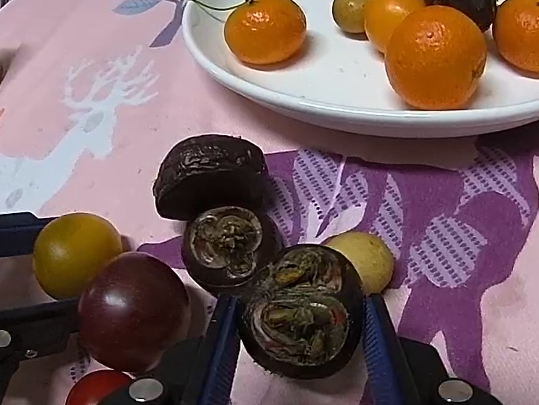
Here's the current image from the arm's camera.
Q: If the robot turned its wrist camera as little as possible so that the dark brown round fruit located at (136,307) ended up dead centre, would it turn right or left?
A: left
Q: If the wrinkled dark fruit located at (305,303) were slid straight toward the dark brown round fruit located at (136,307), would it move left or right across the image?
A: left
